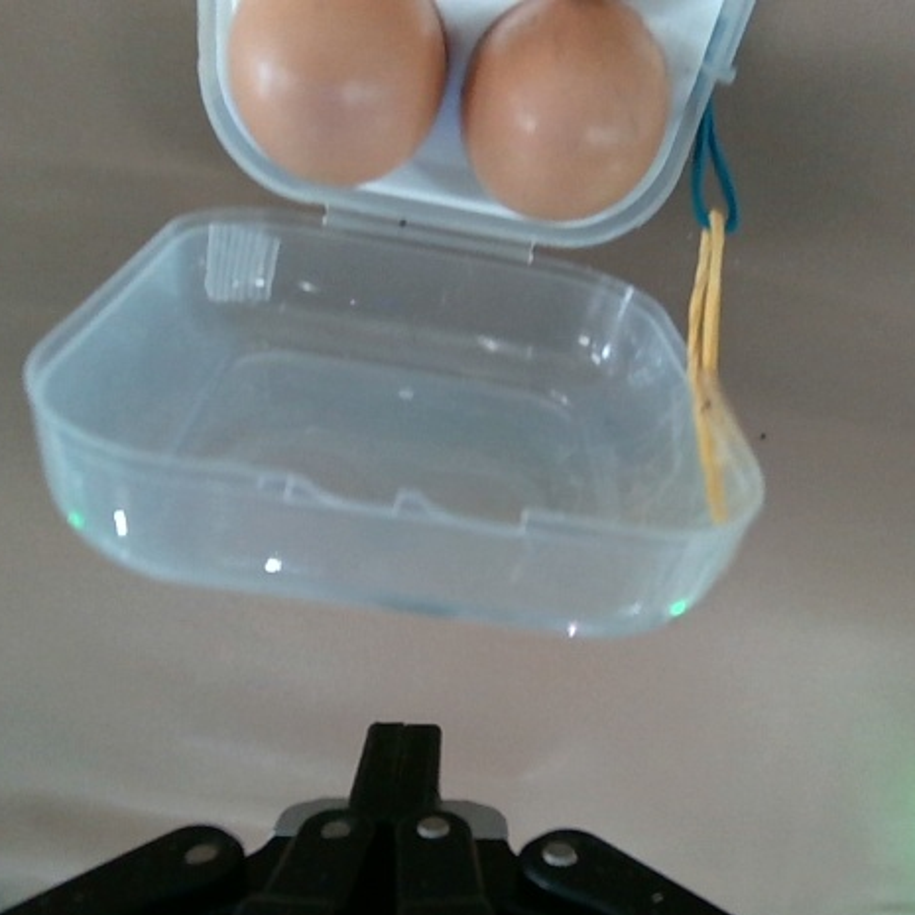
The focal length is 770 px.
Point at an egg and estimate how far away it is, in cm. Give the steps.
Position in the image: (569, 89)
Opposite edges: (463, 110), (668, 110)
Size in the image = 668 − 463 = 205 px
Real size ≈ 4.0 cm
Depth = focal length × real size / size in the image = 770 × 4.0 / 205 = 15.0 cm
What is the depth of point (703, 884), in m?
0.503
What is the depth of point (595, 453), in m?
0.216
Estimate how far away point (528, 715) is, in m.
0.369
